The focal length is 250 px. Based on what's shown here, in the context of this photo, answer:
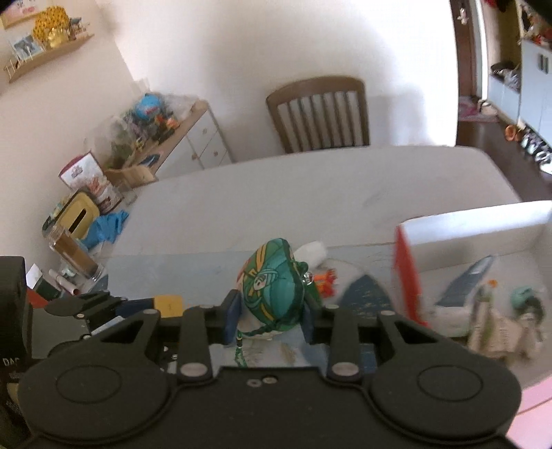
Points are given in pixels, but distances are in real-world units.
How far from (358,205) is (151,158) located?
31.99 inches

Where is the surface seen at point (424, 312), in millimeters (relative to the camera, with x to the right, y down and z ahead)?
(146, 72, 204)

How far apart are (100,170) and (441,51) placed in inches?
59.07

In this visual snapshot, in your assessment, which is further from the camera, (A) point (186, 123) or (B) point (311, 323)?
(A) point (186, 123)

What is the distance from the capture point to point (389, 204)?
43.2cm

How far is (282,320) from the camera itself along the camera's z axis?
0.394 ft

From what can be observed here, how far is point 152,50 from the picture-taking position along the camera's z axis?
95.8 cm

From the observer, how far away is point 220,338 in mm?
96

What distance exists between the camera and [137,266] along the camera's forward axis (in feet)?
1.768

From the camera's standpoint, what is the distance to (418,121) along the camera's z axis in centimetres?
107.1

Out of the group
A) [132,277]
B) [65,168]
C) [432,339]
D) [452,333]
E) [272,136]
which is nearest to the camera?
[432,339]

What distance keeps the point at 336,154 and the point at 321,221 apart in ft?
0.715

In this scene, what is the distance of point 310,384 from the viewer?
0.173 feet

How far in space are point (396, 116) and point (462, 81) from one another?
2.032 metres

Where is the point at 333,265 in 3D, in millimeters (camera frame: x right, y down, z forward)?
(98, 45, 389)

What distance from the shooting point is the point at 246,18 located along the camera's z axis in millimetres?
834

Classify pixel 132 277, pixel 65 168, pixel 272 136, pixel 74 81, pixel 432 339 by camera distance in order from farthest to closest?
pixel 272 136
pixel 74 81
pixel 65 168
pixel 132 277
pixel 432 339

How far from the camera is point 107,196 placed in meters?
0.756

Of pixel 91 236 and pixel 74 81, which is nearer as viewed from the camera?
pixel 91 236

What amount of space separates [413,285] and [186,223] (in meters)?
0.496

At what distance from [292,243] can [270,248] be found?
30.0 cm

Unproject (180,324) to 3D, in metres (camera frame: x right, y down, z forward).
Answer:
(-0.033, 0.032, 0.086)
